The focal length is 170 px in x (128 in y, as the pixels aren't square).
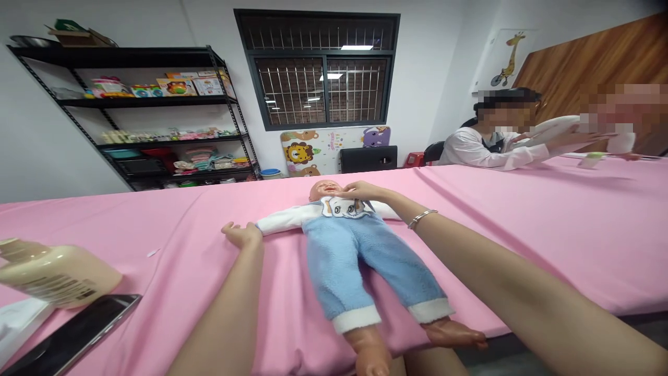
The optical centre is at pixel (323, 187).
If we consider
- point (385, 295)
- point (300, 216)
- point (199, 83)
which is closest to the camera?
point (385, 295)

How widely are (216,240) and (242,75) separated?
2426mm

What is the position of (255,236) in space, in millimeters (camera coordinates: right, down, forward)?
(-140, 136, 345)

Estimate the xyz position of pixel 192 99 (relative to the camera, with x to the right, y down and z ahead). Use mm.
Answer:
(-1355, -1219, 1731)

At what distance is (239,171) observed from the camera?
221.2 cm

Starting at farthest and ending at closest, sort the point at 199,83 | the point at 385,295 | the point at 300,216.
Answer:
the point at 199,83 → the point at 300,216 → the point at 385,295

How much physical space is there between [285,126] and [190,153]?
1343 millimetres

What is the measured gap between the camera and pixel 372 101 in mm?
2360

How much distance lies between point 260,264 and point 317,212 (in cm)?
18.0

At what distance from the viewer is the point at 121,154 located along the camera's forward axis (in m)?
1.900

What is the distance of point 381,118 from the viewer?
2.358m

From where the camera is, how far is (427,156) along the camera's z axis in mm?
1279

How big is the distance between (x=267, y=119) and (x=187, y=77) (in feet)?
2.674

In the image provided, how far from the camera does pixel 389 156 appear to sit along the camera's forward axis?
8.153ft

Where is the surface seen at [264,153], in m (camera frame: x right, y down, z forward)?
(-0.802, -0.623, 2.266)

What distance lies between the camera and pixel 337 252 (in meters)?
0.276

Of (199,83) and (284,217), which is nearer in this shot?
(284,217)

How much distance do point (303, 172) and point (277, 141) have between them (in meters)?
0.630

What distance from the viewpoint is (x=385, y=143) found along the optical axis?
2.543 metres

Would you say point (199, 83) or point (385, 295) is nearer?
point (385, 295)

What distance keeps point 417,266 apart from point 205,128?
8.733 feet

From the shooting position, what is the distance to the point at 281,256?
0.357 m
